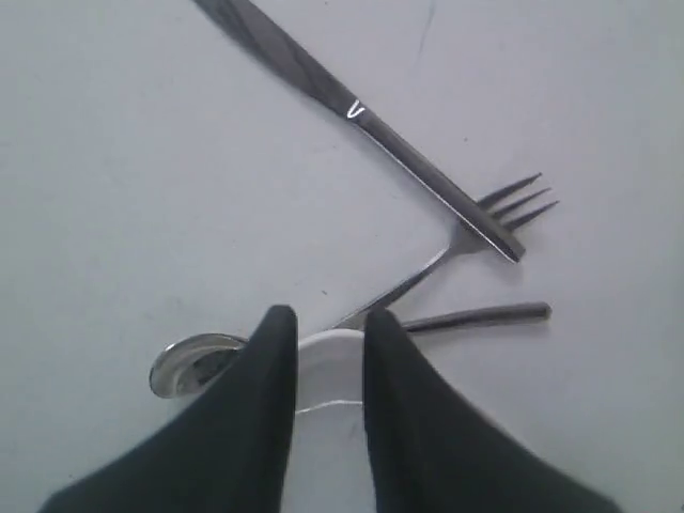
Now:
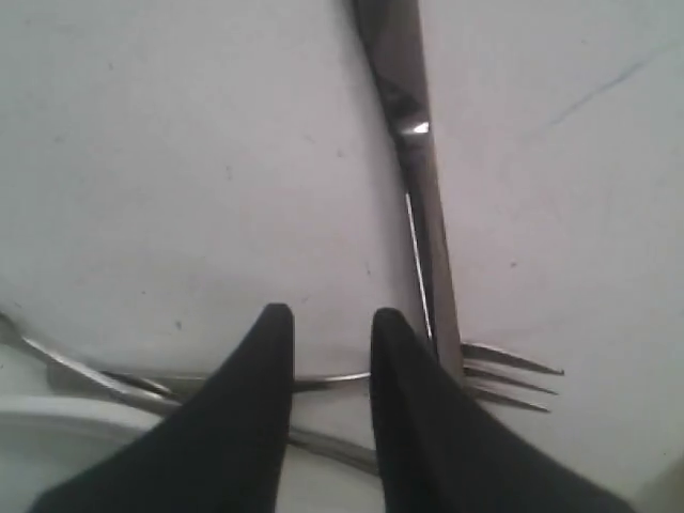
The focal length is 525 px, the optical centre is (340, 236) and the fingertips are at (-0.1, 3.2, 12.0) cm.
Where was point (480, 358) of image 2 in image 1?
[494, 202]
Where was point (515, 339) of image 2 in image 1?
[504, 171]
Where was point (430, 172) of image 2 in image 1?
[381, 124]
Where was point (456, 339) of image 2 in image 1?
[470, 202]
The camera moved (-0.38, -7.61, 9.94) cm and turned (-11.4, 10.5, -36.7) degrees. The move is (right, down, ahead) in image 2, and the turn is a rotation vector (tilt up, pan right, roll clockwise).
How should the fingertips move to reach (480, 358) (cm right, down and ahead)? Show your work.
In image 1: (494, 202)
Lens distortion: small
With the camera's turn undone = (494, 202) rotated by (11.4, -10.5, 36.7) degrees = (423, 173)
Shift in y = 173 - 358 = -185 px
Pixels from centre = 173 - 236 = -63 px
Depth = (focal length · move down - pixels from centre · move ahead) / shift = (525 · (-7.61) - (-63) · 9.94) / (-185) = (-3995.25 - (-626.22)) / (-185) = -3369.03 / (-185) = 18.2 cm
Right of the camera = (x - centre x) · depth / focal length = (480 - 340) · 18.2 / 525 = 4.9 cm
Down from the camera = (y - centre y) · depth / focal length = (358 - 236) · 18.2 / 525 = 4.2 cm
Offset = (right, down, depth) - fingertips = (4.9, 4.2, 18.2) - (-0.1, 3.2, 12.0) = (5.0, 1.0, 6.2) cm
Would the fingertips close on that exact spot? no
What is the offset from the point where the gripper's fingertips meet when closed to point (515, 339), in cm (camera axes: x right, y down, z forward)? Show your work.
In image 1: (504, 171)
Lens distortion: small
With the camera's turn undone = (504, 171) rotated by (11.4, -10.5, 36.7) degrees = (450, 155)
Shift in y = 155 - 339 = -184 px
Pixels from centre = 155 - 236 = -81 px
Depth = (focal length · move down - pixels from centre · move ahead) / shift = (525 · (-7.61) - (-81) · 9.94) / (-184) = (-3995.25 - (-805.14)) / (-184) = -3190.11 / (-184) = 17.3 cm
Right of the camera = (x - centre x) · depth / focal length = (515 - 340) · 17.3 / 525 = 5.8 cm
Down from the camera = (y - centre y) · depth / focal length = (339 - 236) · 17.3 / 525 = 3.4 cm
Offset = (right, down, depth) - fingertips = (5.8, 3.4, 17.3) - (-0.1, 3.2, 12.0) = (5.9, 0.2, 5.3) cm
Would the fingertips close on that exact spot? no
